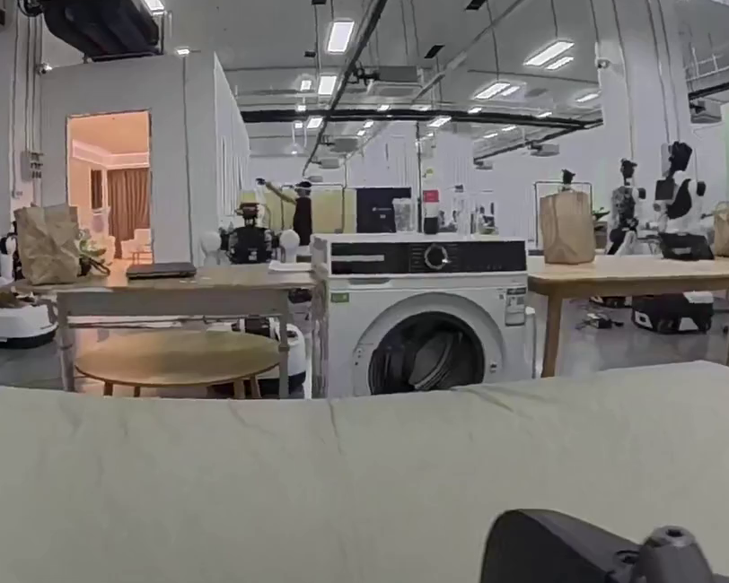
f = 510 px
Please report the distance between the lens and the surface at (234, 402). Measure in metres. -> 0.91 m
Range to the surface at (329, 366) in metres? -> 1.39 m
Tell me which of the surface at (99, 221) and the surface at (9, 209) is more distant from the lens. -> the surface at (99, 221)
What depth would a depth sensor at the camera report for the surface at (452, 369) in metres? -> 1.51 m
What's the depth of the surface at (239, 22) in this frame in metres? -> 7.55 m
In this image, is the surface at (498, 350) over 1 m away from the camera? -> yes
